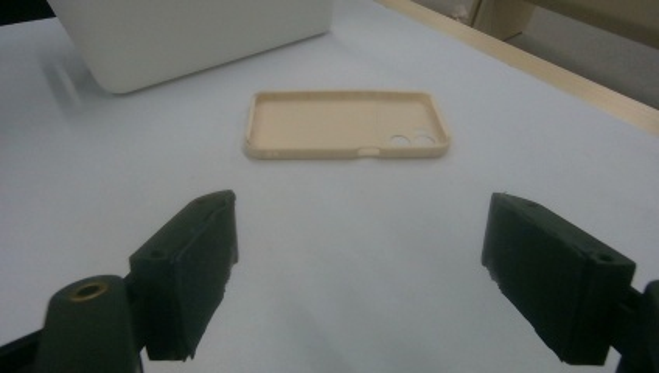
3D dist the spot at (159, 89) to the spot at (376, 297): 0.277 metres
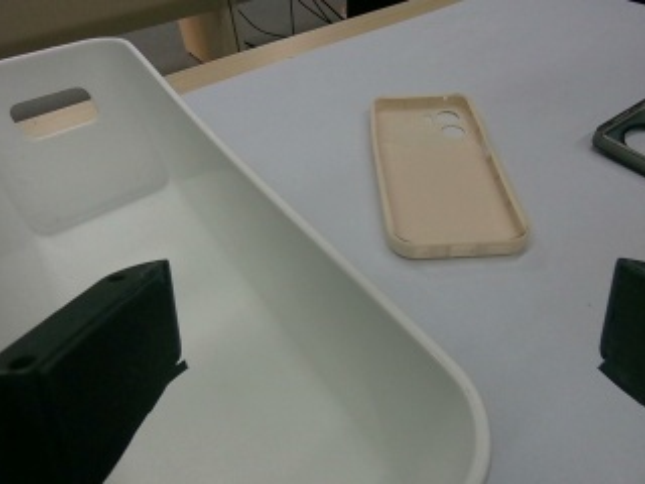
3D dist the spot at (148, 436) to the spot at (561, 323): 0.194 metres
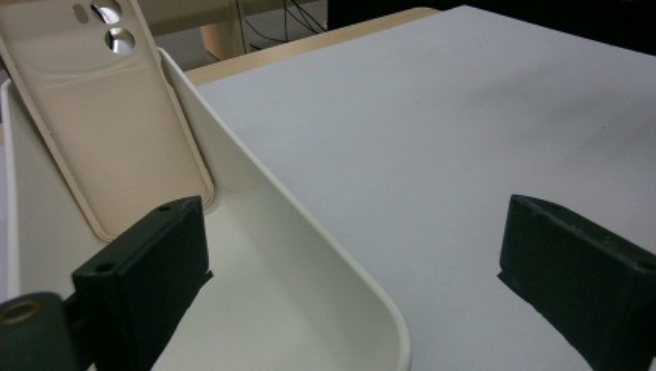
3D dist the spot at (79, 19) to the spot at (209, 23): 1.533 metres
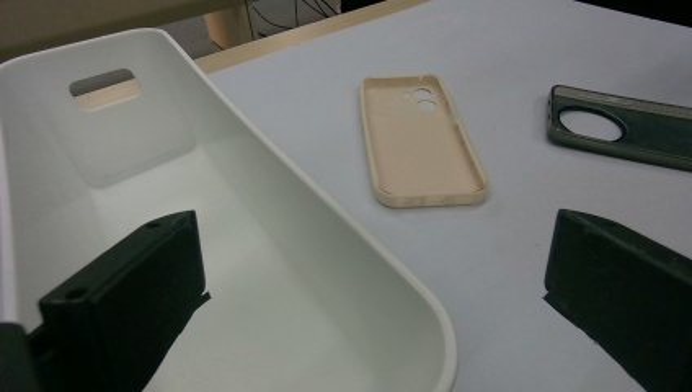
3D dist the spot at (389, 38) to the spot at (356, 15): 0.145 metres
